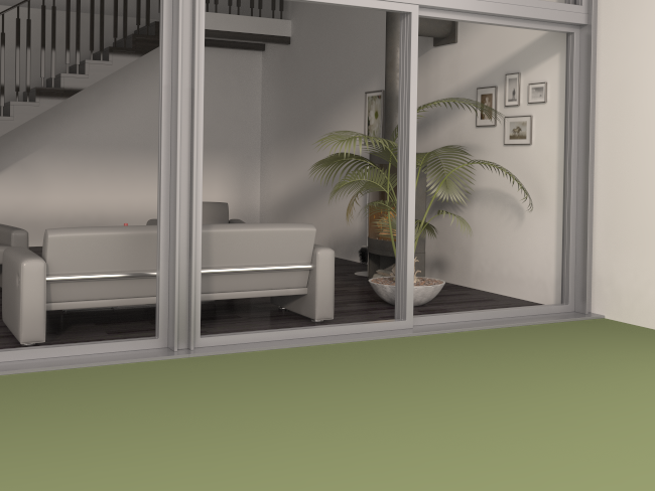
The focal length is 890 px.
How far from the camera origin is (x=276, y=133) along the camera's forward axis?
40.0 ft

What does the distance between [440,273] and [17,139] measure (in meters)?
5.82

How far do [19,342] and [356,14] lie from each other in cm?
589

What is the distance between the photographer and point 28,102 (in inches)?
407

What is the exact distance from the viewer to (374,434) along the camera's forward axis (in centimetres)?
385

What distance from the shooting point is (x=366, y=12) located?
984 cm

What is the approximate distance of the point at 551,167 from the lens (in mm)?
7159

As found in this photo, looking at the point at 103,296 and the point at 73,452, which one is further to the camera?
the point at 103,296

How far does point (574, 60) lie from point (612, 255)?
1500 millimetres

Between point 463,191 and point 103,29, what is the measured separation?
503 centimetres

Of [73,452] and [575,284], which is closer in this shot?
[73,452]

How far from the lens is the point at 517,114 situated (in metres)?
7.52

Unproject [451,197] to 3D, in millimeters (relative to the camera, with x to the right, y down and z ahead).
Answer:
(1128, -433, 8043)

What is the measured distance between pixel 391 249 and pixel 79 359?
3.65 meters

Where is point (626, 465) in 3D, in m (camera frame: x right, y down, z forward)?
(1.15, 0.85, 3.47)

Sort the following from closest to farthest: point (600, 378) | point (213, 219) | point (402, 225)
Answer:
point (600, 378), point (402, 225), point (213, 219)

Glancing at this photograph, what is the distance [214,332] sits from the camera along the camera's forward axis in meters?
6.02

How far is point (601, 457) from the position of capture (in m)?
3.56

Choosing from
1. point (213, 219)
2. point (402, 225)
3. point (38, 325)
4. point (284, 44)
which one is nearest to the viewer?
point (38, 325)

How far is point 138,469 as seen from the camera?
3418mm

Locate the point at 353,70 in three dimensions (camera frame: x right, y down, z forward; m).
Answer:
(0.29, -2.01, 10.16)

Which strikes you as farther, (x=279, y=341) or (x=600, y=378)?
(x=279, y=341)

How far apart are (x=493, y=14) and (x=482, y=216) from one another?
7.52 feet
